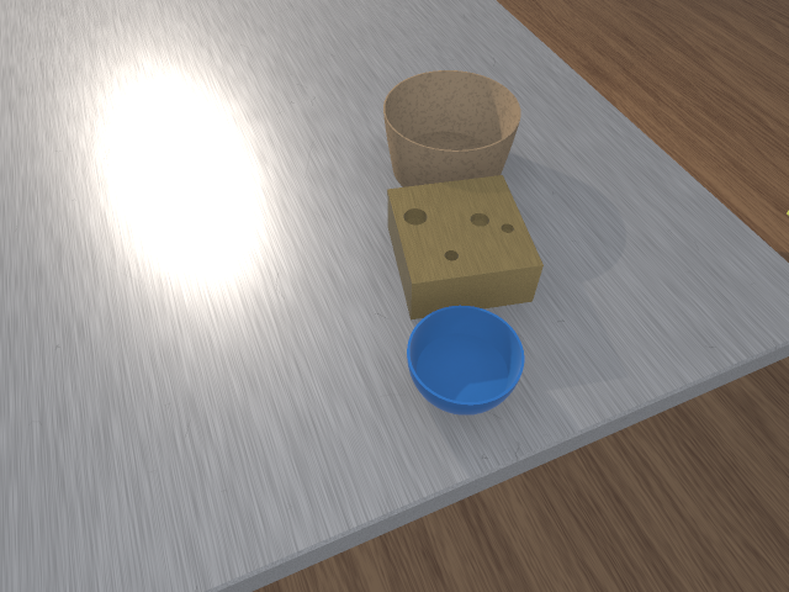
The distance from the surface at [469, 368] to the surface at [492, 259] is 2.9 inches.
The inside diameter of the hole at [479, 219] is 0.5 inches.
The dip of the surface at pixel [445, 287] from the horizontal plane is 90°.
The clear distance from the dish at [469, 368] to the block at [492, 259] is 0.6 inches.
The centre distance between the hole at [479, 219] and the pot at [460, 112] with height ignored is 4.2 inches.
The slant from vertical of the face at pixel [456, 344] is 90°.
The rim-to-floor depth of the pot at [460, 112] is 2.2 inches.
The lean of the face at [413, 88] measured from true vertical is 6°.
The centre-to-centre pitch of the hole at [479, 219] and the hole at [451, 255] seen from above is 1.6 inches.
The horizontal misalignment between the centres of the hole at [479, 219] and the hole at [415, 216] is 1.8 inches.
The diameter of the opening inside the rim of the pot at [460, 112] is 4.1 inches.
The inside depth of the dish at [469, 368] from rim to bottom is 0.9 inches.
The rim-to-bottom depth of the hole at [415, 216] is 0.4 inches.
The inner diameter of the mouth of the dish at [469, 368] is 2.7 inches.
